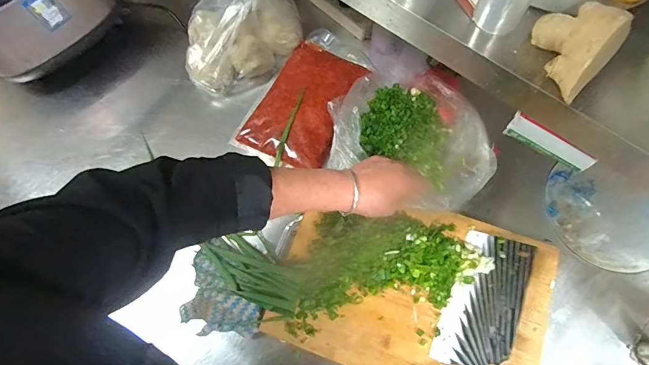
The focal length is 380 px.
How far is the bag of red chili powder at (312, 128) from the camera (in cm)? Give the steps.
Opposite edges: (330, 31), (264, 160)
Physical size ~ 27.2 cm
Size in the image = sqrt((330 - 264)**2 + (160 - 31)**2) = 145 px
Depth = focal length * physical size / size in the image = 380 * 27.2 / 145 = 71.3 cm
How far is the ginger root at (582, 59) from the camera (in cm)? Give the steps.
Opposite edges: (633, 15), (560, 95)
Physical size ~ 8.7 cm
Size in the image = sqrt((633 - 560)**2 + (95 - 15)**2) = 108 px
Depth = focal length * physical size / size in the image = 380 * 8.7 / 108 = 30.6 cm
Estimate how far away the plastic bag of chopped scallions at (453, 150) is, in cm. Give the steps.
Opposite edges: (325, 164), (497, 162)
Physical size ~ 27.7 cm
Size in the image = sqrt((497 - 325)**2 + (164 - 162)**2) = 172 px
Depth = focal length * physical size / size in the image = 380 * 27.7 / 172 = 61.2 cm
